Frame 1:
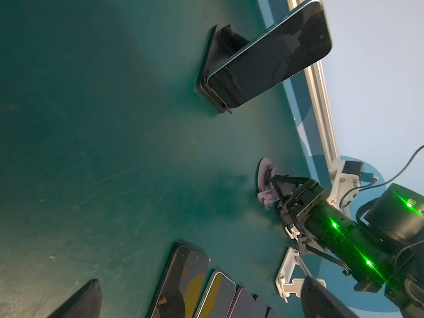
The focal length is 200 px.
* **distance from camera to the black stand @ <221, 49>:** 0.329 m
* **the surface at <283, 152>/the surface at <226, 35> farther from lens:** the surface at <283, 152>
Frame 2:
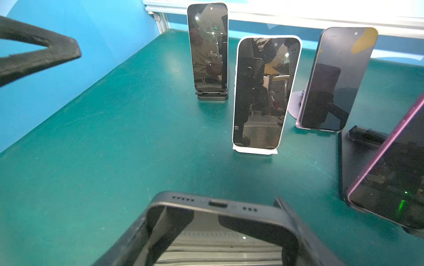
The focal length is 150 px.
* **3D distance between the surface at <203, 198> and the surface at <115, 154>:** 0.258 m
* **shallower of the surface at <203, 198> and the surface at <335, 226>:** the surface at <203, 198>
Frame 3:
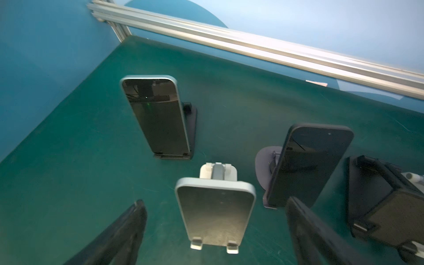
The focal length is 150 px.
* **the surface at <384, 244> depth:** 0.221 m
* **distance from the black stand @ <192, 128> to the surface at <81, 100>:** 0.298 m
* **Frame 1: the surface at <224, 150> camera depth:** 0.339 m
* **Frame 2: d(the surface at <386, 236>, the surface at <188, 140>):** 0.288 m
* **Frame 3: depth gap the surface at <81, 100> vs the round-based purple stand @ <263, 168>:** 0.093 m
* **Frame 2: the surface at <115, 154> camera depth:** 0.274 m
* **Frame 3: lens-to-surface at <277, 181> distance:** 0.213 m
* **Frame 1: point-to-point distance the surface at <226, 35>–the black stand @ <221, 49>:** 0.020 m
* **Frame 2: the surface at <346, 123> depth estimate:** 0.271 m
